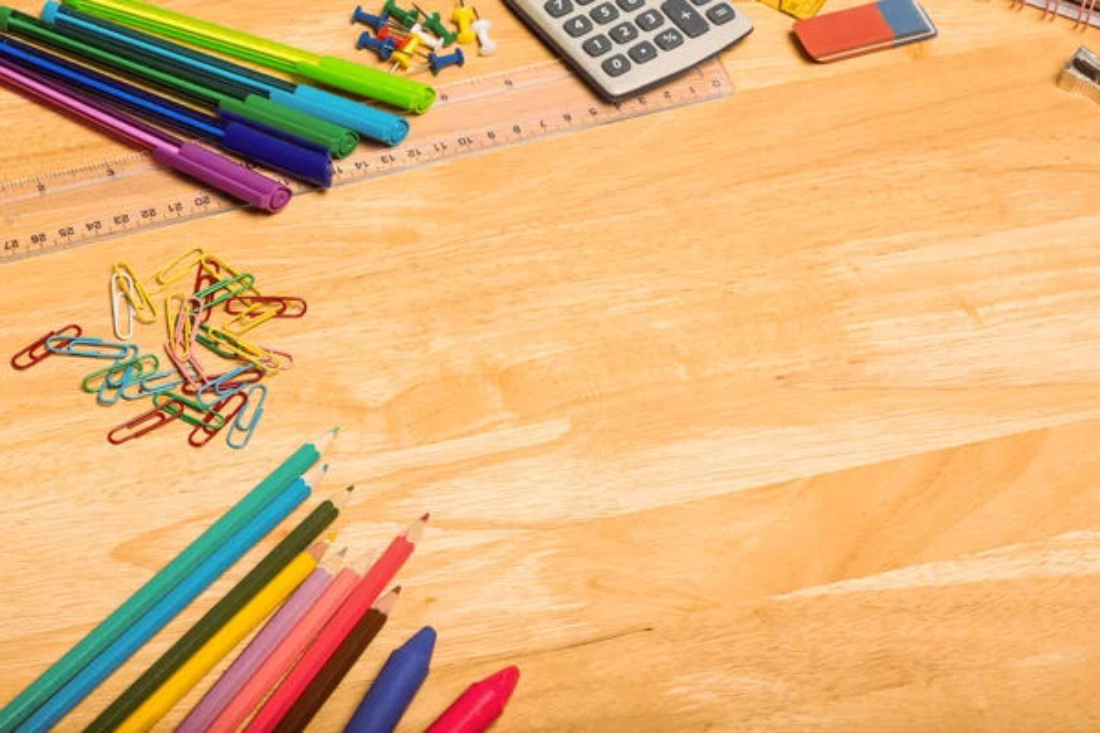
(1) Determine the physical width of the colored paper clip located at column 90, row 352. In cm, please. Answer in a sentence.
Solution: The span of the colored paper clip located at column 90, row 352 from edge to edge is 0.7 centimetres.
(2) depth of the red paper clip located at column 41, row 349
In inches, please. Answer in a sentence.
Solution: The distance between the lens and the red paper clip located at column 41, row 349 is 25.3 inches.
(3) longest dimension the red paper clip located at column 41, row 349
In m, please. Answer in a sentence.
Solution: Based on the photo, the length of the red paper clip located at column 41, row 349 is estimated at 0.028 metres.
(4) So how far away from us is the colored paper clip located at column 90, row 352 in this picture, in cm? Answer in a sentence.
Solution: The colored paper clip located at column 90, row 352 appears at a camera distance of 64.1 centimetres.
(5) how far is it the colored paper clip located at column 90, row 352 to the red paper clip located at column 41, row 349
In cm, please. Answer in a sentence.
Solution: distance from the colored paper clip located at column 90, row 352 to the red paper clip located at column 41, row 349 is roughly 1.8 centimetres
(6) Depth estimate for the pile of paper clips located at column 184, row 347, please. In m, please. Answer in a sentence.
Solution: Along the camera's viewing axis, the pile of paper clips located at column 184, row 347 is 0.645 metres out.
